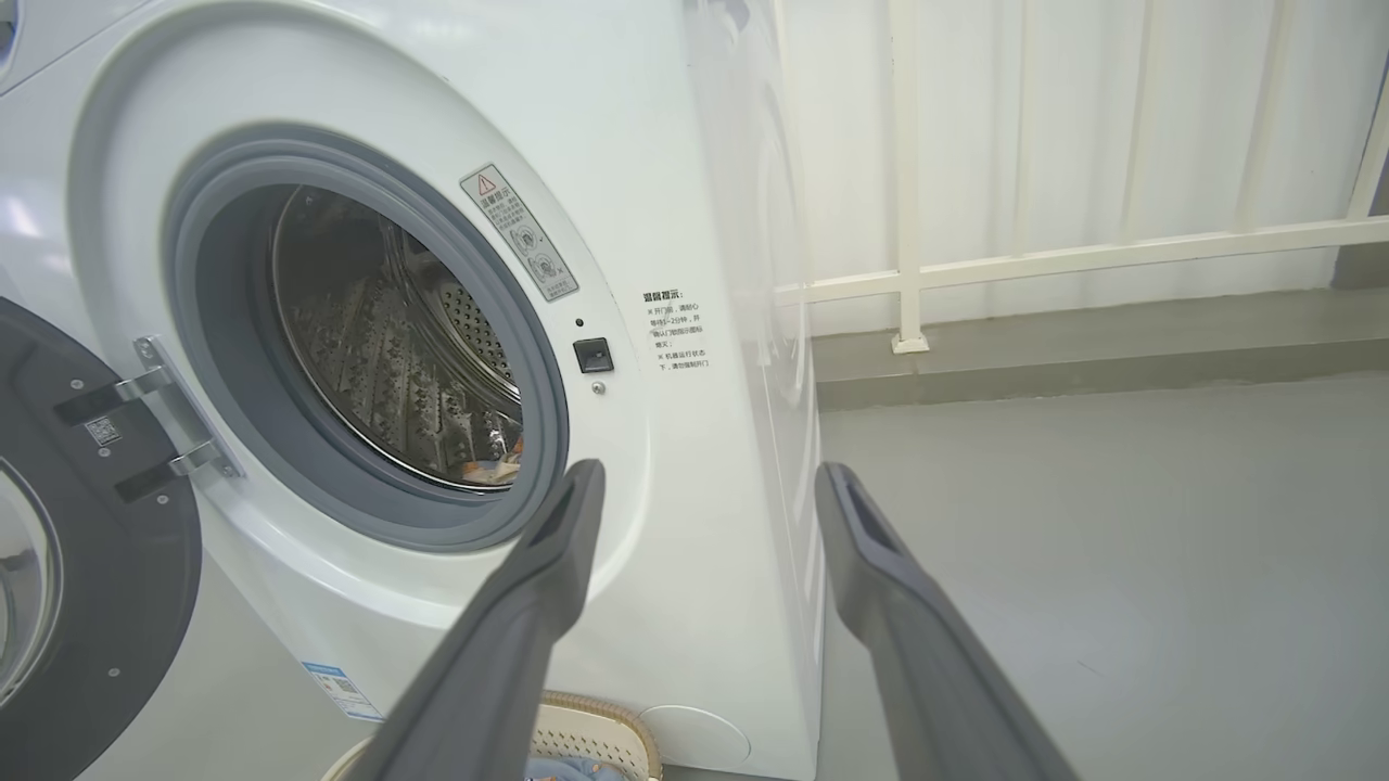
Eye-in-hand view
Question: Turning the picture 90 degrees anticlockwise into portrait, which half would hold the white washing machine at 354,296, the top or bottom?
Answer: bottom

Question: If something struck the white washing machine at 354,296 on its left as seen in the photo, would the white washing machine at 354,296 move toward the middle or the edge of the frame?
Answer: the middle

